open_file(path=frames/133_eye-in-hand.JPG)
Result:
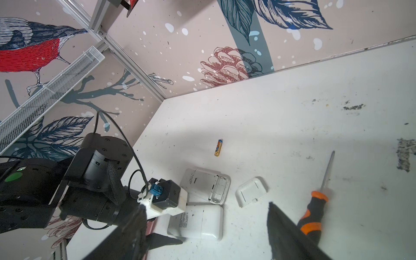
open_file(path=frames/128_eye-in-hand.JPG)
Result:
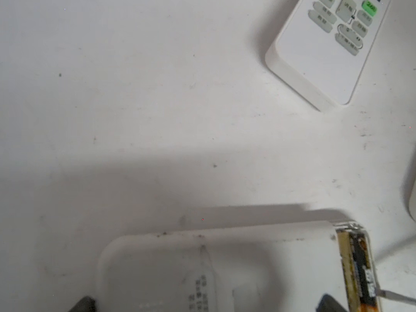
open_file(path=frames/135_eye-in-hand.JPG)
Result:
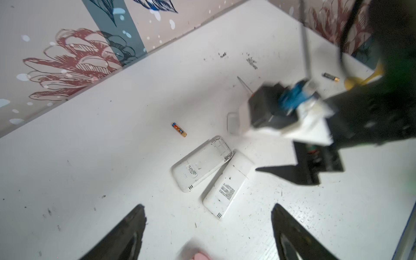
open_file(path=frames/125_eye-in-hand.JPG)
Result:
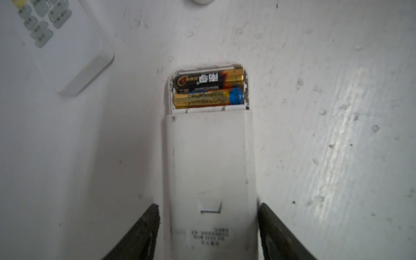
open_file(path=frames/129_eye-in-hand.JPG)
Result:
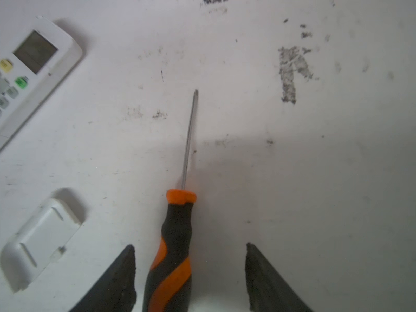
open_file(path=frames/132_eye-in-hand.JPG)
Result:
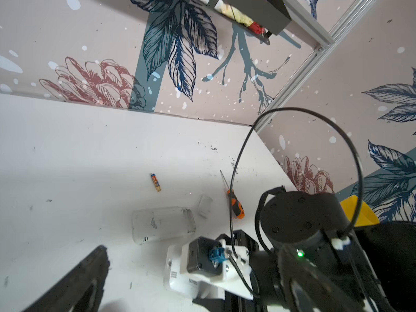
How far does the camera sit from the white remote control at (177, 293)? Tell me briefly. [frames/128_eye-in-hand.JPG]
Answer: About 0.095 m from the camera.
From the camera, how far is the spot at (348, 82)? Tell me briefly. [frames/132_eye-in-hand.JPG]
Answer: Looks like 0.672 m.
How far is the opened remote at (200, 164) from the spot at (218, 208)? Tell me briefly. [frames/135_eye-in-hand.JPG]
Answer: Looks like 0.086 m.
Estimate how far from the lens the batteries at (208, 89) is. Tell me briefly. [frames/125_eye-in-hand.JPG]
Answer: Somewhere near 0.089 m.
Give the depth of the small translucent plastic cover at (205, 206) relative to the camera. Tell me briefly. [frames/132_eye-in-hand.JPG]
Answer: Around 0.447 m.
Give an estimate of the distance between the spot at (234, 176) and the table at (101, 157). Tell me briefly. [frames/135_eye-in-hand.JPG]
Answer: Somewhere around 0.294 m.
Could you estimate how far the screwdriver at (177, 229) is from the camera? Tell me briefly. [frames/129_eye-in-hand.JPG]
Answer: Depth: 0.102 m.
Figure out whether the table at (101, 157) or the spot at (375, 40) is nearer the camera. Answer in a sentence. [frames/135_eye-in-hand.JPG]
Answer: The closer one is the spot at (375, 40).
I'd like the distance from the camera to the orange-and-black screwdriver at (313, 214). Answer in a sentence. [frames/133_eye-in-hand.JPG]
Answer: That's 0.194 m.
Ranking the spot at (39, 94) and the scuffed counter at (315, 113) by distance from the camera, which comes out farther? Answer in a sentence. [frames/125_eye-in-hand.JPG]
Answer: I think the spot at (39, 94).
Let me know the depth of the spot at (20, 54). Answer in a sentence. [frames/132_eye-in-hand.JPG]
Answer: It's about 0.340 m away.
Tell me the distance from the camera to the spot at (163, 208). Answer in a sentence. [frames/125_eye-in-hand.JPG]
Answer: That's 0.109 m.
